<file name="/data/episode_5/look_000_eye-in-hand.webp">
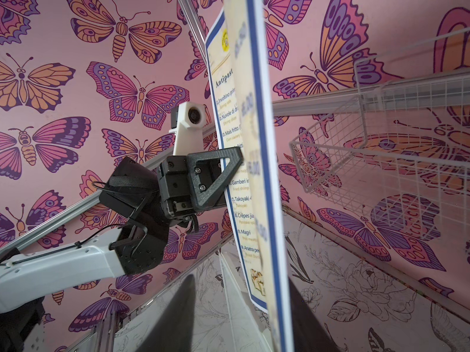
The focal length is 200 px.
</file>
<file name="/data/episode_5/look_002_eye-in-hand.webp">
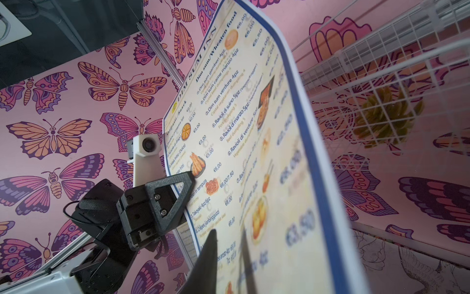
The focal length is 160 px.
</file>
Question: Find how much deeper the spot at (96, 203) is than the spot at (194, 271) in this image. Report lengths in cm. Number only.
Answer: 18.6

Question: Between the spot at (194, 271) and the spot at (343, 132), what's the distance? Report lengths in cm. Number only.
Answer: 39.0

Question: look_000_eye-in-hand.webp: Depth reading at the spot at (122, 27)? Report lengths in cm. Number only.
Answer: 59.4

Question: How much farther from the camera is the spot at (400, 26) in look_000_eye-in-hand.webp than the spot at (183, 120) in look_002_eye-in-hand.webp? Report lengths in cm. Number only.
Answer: 3.4

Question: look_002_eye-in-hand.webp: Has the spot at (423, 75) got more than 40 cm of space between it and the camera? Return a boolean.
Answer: False

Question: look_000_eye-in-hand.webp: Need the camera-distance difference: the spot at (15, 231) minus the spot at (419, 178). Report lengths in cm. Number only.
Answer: 25.0

